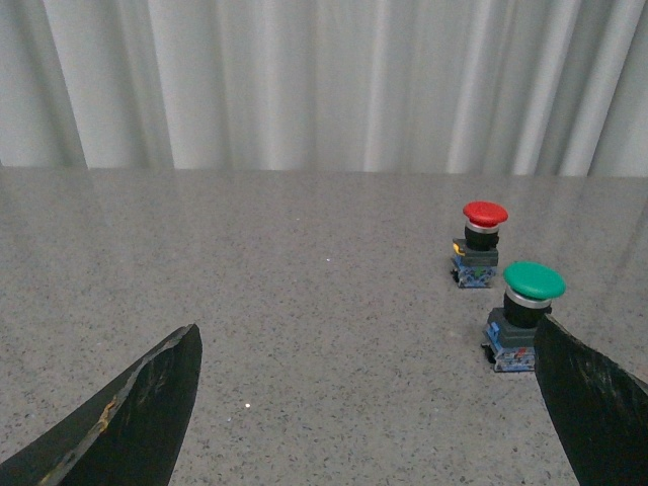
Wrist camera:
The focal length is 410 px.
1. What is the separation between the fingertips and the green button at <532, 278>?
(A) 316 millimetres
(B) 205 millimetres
(B)
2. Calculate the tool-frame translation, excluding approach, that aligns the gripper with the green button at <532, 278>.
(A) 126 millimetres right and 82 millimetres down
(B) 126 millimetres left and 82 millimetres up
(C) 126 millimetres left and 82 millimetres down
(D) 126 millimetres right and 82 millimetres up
(A)
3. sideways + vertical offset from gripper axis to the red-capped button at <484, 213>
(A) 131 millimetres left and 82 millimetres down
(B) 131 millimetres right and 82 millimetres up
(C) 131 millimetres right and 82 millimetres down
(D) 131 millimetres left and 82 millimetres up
(C)
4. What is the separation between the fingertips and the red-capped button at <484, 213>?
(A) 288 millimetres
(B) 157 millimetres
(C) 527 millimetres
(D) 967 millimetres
(A)
